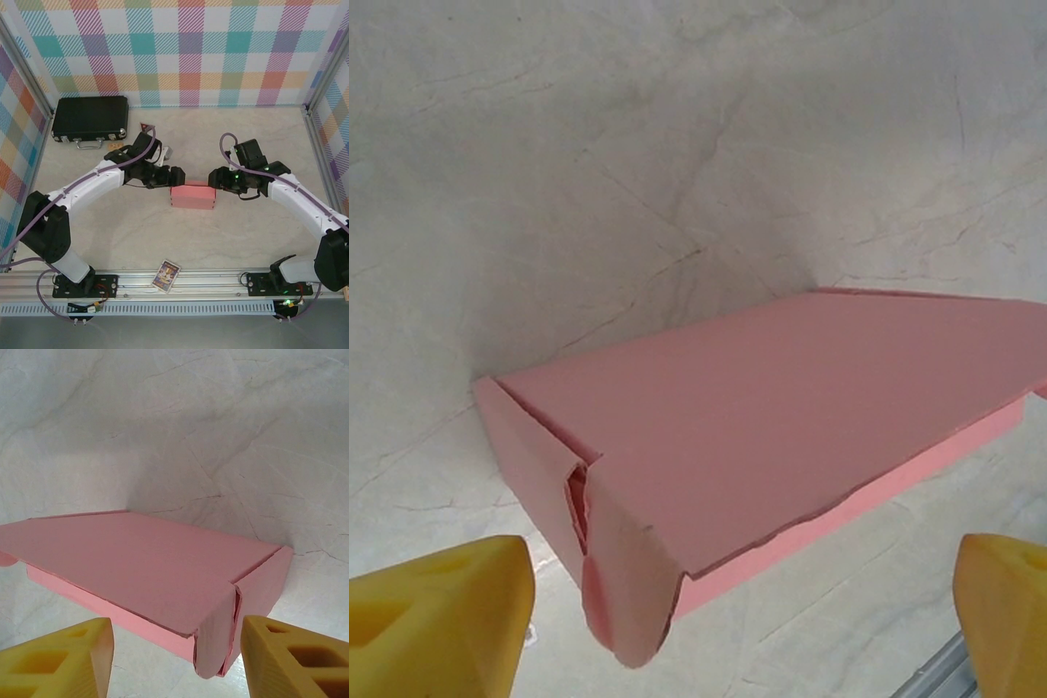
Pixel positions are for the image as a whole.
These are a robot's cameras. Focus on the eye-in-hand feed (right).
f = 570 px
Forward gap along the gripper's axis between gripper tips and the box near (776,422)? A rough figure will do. 3 centimetres.
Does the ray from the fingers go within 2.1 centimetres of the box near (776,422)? Yes.
